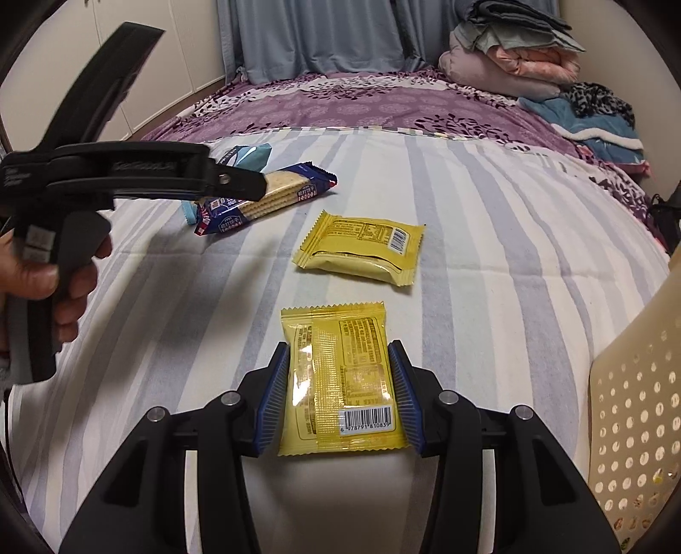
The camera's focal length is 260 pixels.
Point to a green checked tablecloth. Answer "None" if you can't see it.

None

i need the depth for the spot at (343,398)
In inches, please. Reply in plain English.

Approximately 3.9 inches.

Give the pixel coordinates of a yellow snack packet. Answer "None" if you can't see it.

(341,375)

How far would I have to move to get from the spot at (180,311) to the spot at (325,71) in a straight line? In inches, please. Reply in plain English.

Straight line: 54.9 inches.

